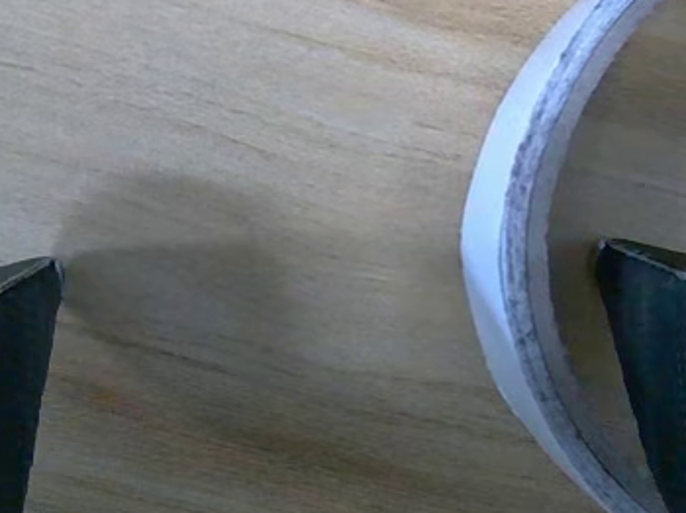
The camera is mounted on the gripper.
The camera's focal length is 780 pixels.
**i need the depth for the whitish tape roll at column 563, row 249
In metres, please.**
around 0.11 m

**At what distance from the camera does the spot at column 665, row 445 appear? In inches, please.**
around 4 in

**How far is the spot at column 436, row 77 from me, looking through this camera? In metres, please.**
around 0.11 m

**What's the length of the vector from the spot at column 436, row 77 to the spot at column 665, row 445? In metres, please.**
around 0.05 m

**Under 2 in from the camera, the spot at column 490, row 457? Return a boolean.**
false

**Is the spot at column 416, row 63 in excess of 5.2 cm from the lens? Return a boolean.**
true

